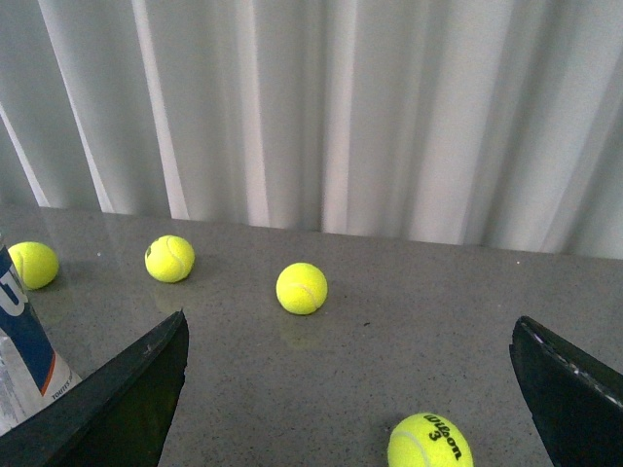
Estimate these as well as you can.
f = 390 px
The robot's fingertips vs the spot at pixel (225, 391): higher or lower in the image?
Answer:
higher
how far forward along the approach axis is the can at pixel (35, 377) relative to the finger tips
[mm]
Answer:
109 millimeters
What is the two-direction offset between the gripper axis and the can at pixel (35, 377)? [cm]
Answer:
20.3 centimeters left, 15.1 centimeters down
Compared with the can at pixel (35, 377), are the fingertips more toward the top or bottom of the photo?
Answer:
top
